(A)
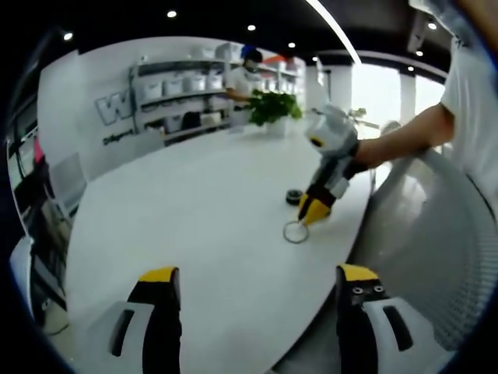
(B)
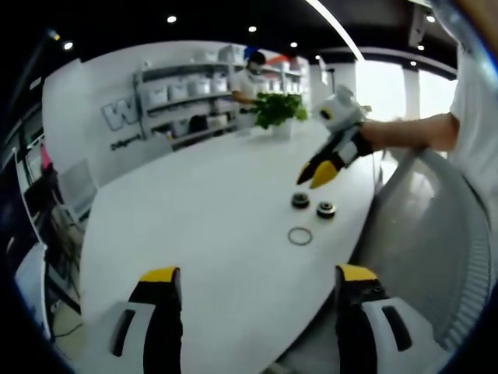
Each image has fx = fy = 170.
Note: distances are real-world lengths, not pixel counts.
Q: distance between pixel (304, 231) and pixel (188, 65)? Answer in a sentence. In the real scene, pixel (304, 231) and pixel (188, 65) are separated by 254.6 cm, point to point.
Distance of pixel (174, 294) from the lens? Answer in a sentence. The depth of pixel (174, 294) is 7.2 cm.
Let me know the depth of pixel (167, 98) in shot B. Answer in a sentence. Pixel (167, 98) in shot B is at a depth of 174.6 cm.
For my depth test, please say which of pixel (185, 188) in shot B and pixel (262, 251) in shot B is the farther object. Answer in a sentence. Of pixel (185, 188) in shot B and pixel (262, 251) in shot B, the more remote from the camera is pixel (185, 188) in shot B.
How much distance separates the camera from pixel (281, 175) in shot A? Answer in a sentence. From where the picture was taken, pixel (281, 175) in shot A is about 48.9 cm away.
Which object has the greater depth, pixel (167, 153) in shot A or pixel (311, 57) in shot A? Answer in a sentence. Looking at pixel (167, 153) in shot A and pixel (311, 57) in shot A, the one further back is pixel (311, 57) in shot A.
